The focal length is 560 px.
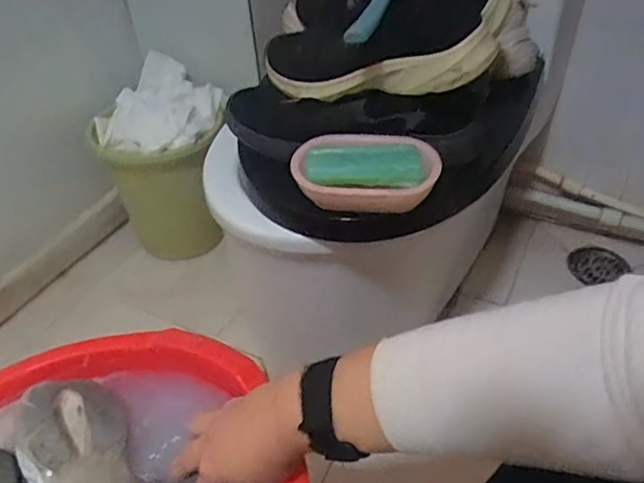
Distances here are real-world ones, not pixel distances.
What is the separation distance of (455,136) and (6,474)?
51.1 centimetres

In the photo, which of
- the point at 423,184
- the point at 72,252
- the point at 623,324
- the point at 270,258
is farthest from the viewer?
the point at 72,252

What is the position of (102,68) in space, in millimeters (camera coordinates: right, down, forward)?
(-404, -320, 1069)

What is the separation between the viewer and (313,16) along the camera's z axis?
27.36 inches

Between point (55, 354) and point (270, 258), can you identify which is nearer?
point (55, 354)

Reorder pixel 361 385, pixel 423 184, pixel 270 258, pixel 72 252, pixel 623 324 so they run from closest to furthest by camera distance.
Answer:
1. pixel 623 324
2. pixel 361 385
3. pixel 423 184
4. pixel 270 258
5. pixel 72 252

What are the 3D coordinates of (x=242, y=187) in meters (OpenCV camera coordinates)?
(-0.090, -0.062, 0.648)

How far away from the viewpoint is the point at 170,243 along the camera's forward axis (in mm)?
1124

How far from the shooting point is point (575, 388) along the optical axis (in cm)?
29.8

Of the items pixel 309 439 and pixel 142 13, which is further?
pixel 142 13

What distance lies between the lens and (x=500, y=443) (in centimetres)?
33.0

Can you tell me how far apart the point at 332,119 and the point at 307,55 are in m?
0.174

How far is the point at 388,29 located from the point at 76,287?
0.735 meters

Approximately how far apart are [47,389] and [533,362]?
42.3 centimetres

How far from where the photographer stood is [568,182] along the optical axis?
1169mm

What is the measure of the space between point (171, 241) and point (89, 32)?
40.4 cm

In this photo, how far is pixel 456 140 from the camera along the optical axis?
1.930 feet

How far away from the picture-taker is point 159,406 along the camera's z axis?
54.2 cm

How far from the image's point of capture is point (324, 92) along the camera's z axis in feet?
1.978

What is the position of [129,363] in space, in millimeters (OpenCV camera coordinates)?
(-187, 119, 562)

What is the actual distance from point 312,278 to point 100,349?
9.55 inches

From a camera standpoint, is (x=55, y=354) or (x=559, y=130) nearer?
(x=55, y=354)

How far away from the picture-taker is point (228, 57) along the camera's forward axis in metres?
1.130
